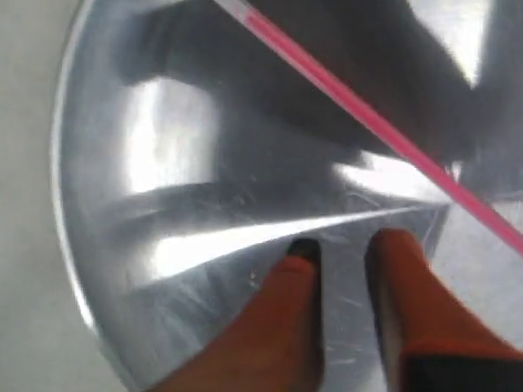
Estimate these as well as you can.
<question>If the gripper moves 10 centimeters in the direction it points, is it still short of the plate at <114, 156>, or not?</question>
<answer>No</answer>
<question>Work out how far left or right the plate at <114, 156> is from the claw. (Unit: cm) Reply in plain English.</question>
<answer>Centering the tool tip on the plate at <114, 156> calls for a sideways translation of 7.8 centimeters to the left.</answer>
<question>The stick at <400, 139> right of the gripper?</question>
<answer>Yes</answer>
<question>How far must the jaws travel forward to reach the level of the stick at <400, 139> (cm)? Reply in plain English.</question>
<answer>For the fingertips to be even with the stick at <400, 139>, the arm must advance 6.7 centimeters.</answer>
